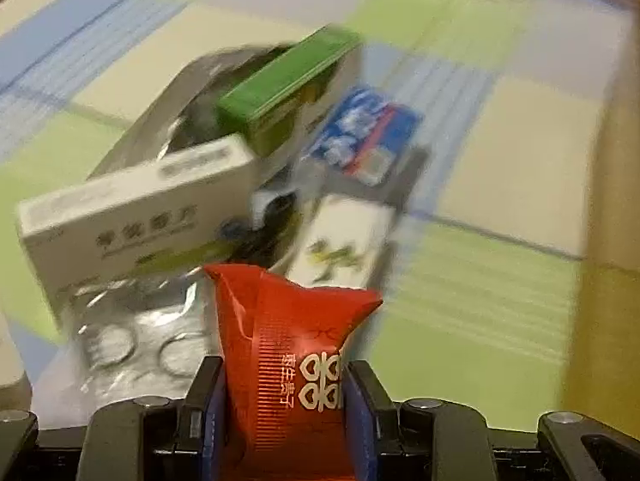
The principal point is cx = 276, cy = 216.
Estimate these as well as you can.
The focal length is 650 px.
1. camera frame is x right, y down, z forward. where is the red packet, in centimetres?
(0.0, 2.4, 13.7)
